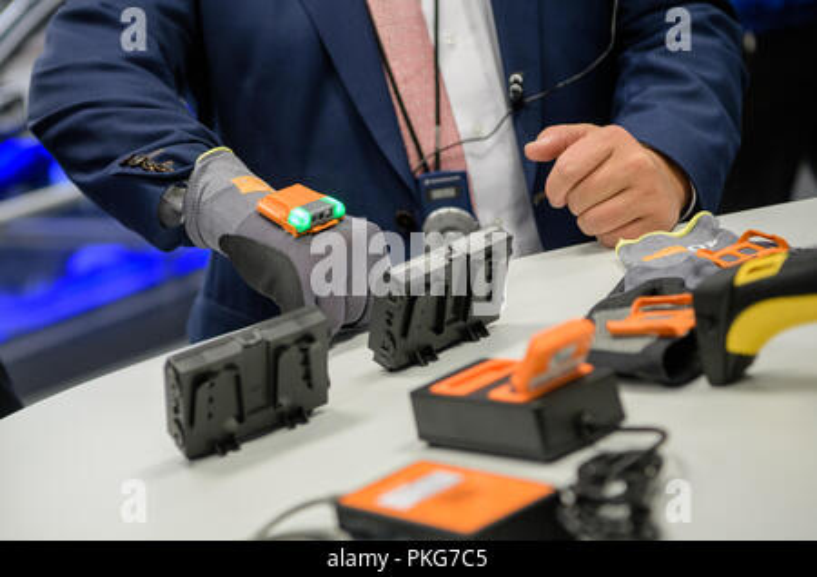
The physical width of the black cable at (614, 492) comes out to 5 centimeters.
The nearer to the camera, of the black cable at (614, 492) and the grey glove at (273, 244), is the black cable.
